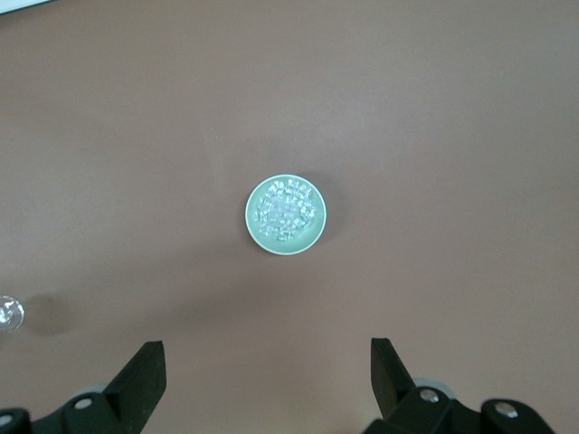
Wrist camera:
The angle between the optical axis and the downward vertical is 7°.
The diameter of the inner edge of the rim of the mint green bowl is 4.9 inches.
